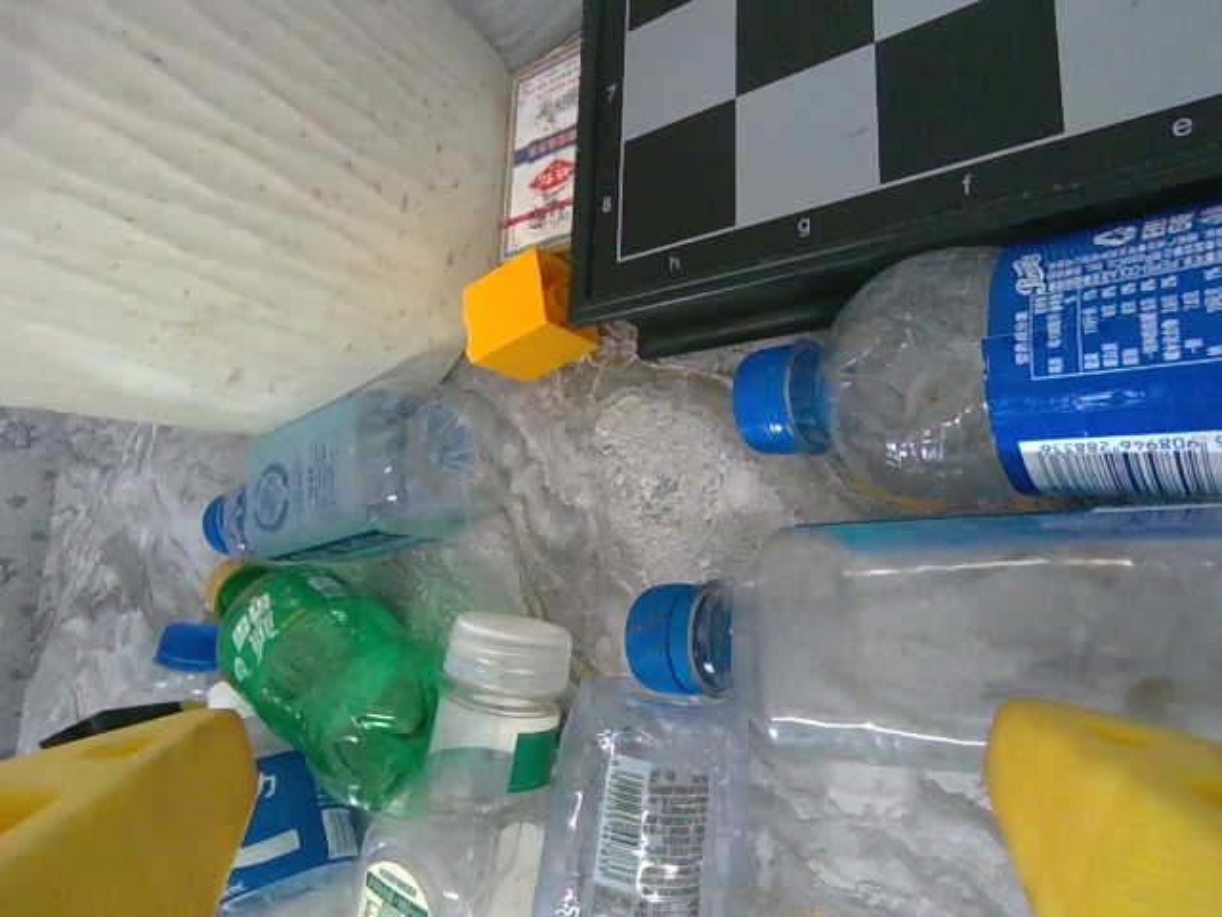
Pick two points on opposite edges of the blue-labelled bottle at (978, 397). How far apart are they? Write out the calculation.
Real span ≈ 5.4 cm
Edges: (977, 249), (979, 499)
Apparent span = √((979 - 977)² + (499 - 249)²) = 250 px
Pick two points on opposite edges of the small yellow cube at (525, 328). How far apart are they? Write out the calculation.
Real span ≈ 4.2 cm
Edges: (498, 268), (545, 371)
Apparent span = √((545 - 498)² + (371 - 268)²) = 113 px
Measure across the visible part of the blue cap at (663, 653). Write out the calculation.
Real span ≈ 2.8 cm
Edges: (661, 587), (665, 692)
Apparent span = √((665 - 661)² + (692 - 587)²) = 105 px
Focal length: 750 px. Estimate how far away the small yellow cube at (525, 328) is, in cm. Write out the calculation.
Depth = focal length · real span / apparent span = 750 · 4.2 / 113 = 27.9 cm
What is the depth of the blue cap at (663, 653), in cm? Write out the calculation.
Depth = focal length · real span / apparent span = 750 · 2.8 / 105 = 20.0 cm
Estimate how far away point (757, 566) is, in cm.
17.8
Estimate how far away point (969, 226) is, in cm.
16.9
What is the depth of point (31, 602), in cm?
62.4
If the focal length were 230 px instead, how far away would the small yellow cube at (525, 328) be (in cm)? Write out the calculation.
Depth = focal length · real span / apparent span = 230 · 4.2 / 113 = 8.5 cm
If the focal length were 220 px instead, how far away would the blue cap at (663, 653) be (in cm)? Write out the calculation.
Depth = focal length · real span / apparent span = 220 · 2.8 / 105 = 5.9 cm
